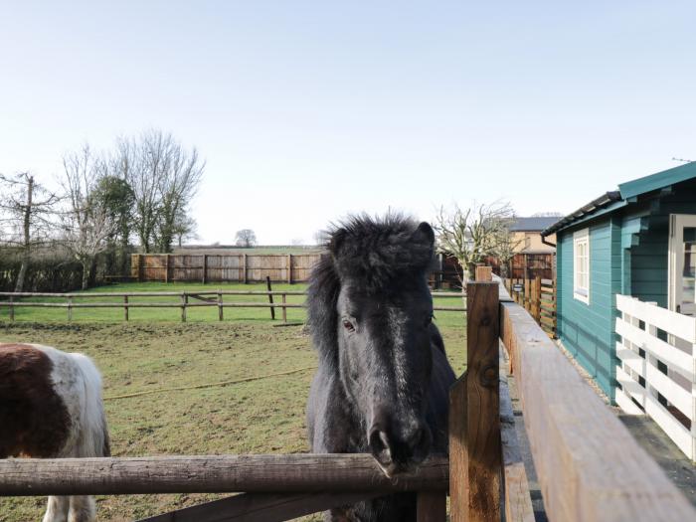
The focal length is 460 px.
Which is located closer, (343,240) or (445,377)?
(343,240)

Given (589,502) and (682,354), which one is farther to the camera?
(682,354)

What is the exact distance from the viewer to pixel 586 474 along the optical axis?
47cm

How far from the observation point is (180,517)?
1.88 meters

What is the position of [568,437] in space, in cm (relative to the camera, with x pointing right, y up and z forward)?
(27, -21, 56)

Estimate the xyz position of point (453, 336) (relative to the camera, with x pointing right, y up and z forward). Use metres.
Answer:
(2.84, -2.03, 12.46)

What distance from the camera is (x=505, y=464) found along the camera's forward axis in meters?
1.45

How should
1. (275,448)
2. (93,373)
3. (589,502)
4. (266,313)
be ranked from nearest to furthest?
1. (589,502)
2. (93,373)
3. (275,448)
4. (266,313)

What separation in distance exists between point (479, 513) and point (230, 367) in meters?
8.26

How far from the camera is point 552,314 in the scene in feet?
46.3

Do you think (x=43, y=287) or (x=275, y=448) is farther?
(x=43, y=287)

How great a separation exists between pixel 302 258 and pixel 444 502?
29.3m

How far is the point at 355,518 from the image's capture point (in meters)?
2.03

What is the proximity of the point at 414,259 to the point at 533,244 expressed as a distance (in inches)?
2059

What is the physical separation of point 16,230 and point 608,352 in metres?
22.8

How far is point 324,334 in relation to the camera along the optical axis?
7.29ft

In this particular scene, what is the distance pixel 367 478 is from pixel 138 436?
4842 millimetres

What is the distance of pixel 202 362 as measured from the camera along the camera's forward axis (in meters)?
9.60

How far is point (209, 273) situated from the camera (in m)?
33.3

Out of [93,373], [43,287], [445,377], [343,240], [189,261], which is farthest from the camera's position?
[189,261]

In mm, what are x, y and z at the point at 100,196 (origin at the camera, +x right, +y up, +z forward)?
(-18901, 4944, 35562)

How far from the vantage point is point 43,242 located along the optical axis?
811 inches

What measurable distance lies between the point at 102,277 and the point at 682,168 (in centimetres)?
3272
